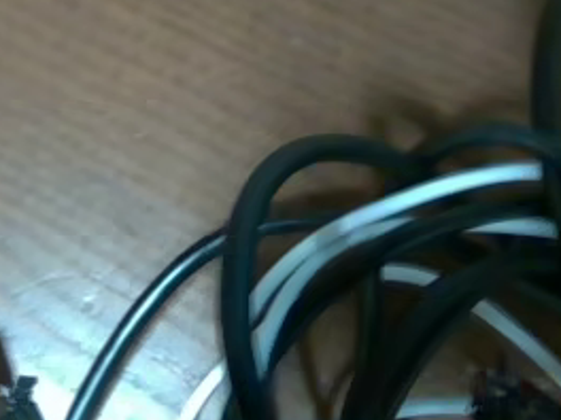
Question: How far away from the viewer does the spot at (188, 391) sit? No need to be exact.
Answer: 15 centimetres

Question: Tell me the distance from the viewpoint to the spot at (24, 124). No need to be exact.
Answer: 15 centimetres

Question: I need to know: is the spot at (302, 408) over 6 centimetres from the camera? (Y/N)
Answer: Y

